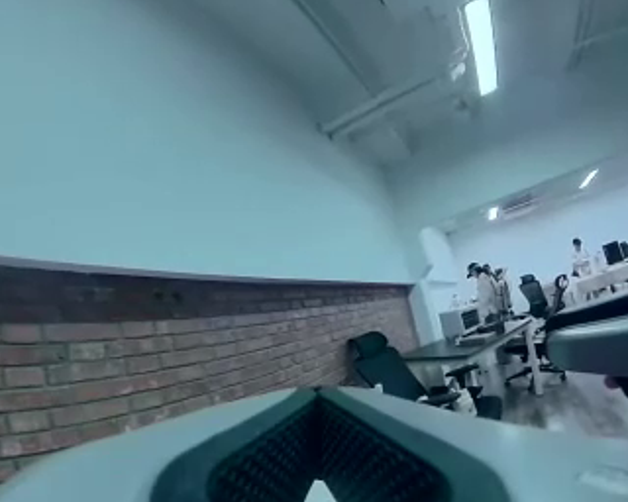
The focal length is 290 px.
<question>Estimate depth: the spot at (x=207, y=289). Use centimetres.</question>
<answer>About 118.1 cm from the camera.</answer>
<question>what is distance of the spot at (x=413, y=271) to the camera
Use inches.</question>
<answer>The depth is 138.9 in.</answer>
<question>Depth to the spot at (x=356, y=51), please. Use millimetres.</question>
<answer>Looks like 2208 mm.</answer>
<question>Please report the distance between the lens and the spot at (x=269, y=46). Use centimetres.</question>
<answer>It's 189.1 cm away.</answer>
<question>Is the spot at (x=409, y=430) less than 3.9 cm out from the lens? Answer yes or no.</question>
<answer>No.</answer>
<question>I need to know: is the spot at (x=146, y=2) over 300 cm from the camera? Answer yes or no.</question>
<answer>No.</answer>
